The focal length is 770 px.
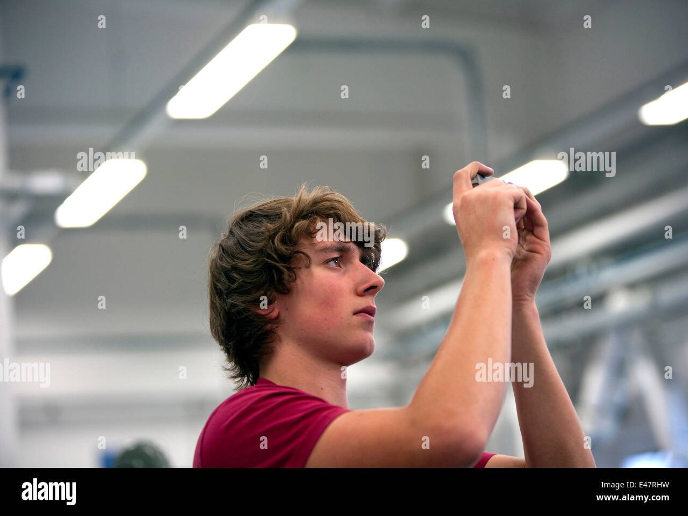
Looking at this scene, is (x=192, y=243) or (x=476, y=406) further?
(x=192, y=243)

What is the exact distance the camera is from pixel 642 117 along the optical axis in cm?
470

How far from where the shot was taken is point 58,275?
8177 millimetres

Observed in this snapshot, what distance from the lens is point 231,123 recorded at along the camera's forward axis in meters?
7.26

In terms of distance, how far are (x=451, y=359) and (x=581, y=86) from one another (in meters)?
5.76

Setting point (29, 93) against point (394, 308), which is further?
point (394, 308)

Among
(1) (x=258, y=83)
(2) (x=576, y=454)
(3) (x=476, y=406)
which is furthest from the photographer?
(1) (x=258, y=83)

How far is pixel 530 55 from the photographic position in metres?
6.83

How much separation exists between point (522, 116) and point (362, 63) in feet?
5.05

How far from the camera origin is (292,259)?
1553mm

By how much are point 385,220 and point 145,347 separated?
328cm

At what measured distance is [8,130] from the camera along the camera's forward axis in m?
7.08

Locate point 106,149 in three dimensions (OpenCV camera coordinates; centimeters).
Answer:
(-153, -70, 499)

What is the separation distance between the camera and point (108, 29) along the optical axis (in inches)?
249

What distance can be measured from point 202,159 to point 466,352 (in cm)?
683

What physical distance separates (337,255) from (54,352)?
7828 mm

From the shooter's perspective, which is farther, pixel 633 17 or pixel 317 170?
pixel 317 170

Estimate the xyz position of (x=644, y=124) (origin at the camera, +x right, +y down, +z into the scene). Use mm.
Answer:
(2272, -1007, 5863)

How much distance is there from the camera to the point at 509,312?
3.95 feet

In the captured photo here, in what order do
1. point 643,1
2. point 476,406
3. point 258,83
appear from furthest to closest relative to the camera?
1. point 258,83
2. point 643,1
3. point 476,406

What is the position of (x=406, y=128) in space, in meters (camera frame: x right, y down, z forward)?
(0.60, -1.26, 7.50)

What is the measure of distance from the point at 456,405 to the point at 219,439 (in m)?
0.45

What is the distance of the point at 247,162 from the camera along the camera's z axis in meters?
7.79
